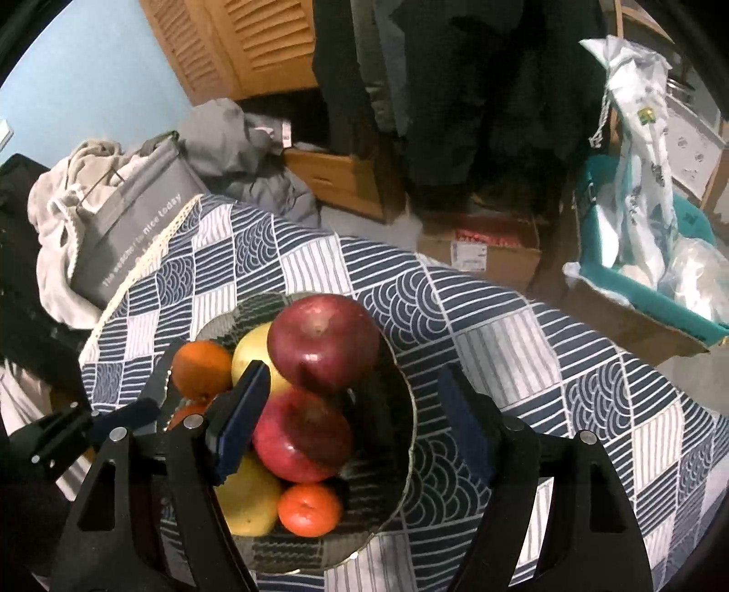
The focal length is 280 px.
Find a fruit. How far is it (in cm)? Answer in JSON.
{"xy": [325, 338], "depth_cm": 16.1}
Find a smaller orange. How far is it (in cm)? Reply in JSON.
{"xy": [310, 510], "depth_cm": 14.7}
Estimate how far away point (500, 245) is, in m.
0.499
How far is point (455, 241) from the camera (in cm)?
53.1
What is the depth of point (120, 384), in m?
0.289
